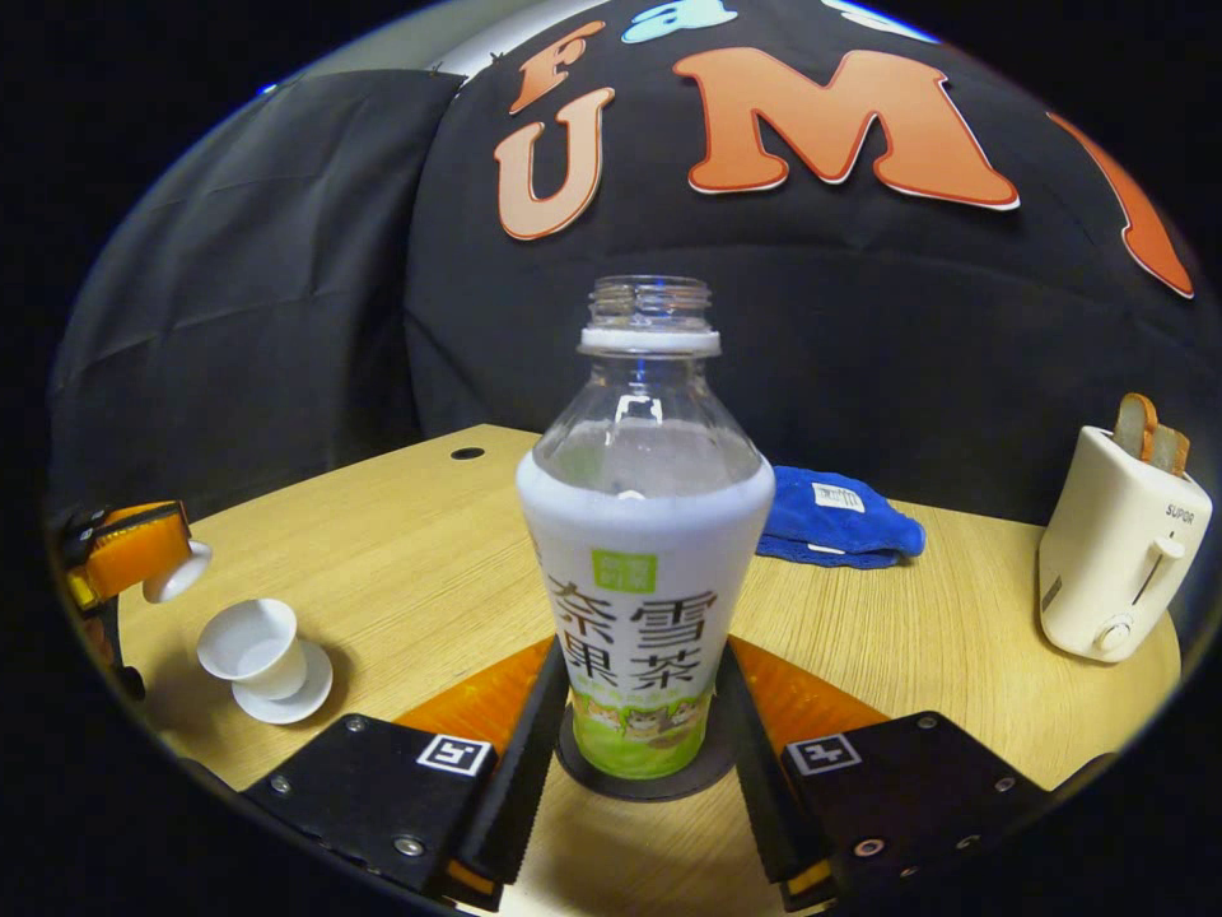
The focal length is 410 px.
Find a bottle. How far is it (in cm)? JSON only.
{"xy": [643, 475], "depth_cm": 7.4}
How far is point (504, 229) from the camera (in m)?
0.502
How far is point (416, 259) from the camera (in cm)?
60.2
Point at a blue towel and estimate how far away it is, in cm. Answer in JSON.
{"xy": [830, 511], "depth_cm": 31.7}
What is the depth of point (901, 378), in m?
0.321
